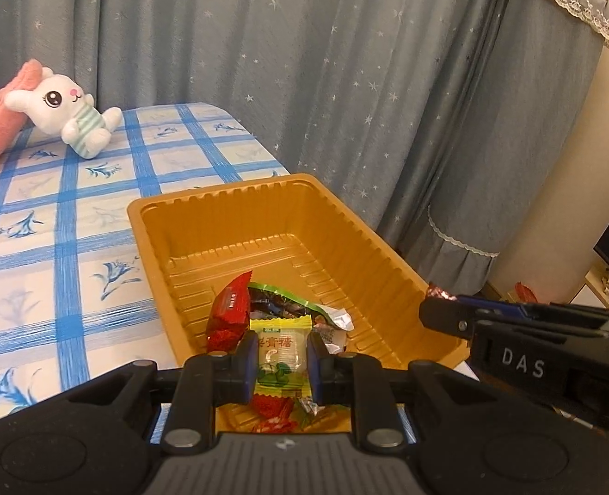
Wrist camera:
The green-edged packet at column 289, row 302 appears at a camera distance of 285 millimetres.
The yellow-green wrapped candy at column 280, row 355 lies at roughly 135 millimetres from the camera.
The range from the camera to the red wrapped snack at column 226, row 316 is 237 millimetres.
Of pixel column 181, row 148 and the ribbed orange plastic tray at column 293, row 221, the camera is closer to the ribbed orange plastic tray at column 293, row 221.
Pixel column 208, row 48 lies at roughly 683 millimetres from the camera.
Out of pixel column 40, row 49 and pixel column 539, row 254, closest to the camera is pixel column 40, row 49.
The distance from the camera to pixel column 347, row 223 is 342 millimetres.
